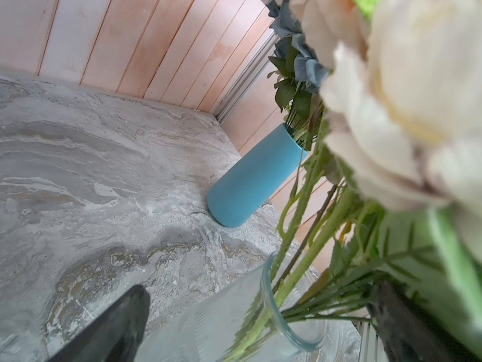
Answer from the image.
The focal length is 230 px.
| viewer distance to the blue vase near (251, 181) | 424 mm |
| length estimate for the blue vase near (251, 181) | 210 mm |
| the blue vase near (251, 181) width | 85 mm |
